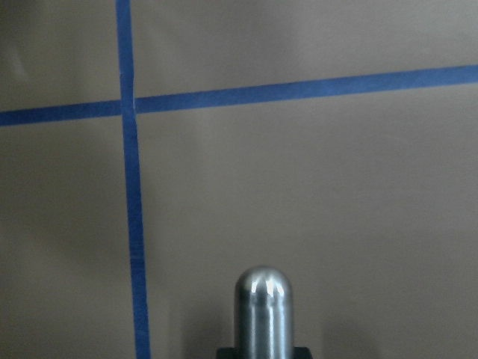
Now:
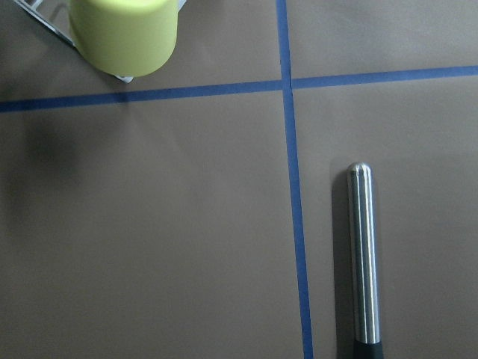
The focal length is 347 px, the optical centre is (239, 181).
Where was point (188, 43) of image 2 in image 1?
out of view
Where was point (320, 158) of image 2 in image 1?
[177, 231]
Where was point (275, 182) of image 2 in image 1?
[104, 266]
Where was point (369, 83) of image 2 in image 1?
[264, 103]
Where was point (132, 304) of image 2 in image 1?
out of view
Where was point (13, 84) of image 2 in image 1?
out of view
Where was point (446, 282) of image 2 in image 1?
out of view
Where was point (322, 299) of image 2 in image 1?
out of view
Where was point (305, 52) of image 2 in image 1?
[155, 54]
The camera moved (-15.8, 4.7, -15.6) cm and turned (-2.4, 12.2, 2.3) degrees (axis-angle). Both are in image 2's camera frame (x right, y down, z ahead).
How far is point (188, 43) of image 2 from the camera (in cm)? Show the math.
In image 1: out of view, so can't triangulate
Depth ≈ 33.6 cm
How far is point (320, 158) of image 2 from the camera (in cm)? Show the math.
In image 1: (177, 231)
Lens distortion: small
With the camera's turn undone = (177, 231) rotated by (2.4, -12.2, -2.3) degrees = (99, 223)
Parallax in x = 99 - 320 = -221 px
Pixels from centre = 99 - 239 = -140 px
Depth = (focal length × move right - pixels from centre × move ahead) / parallax = (347 × (-15.8) - (-140) × (-15.6)) / (-221) = (-5482.6 - 2184) / (-221) = -7666.6 / (-221) = 34.7 cm
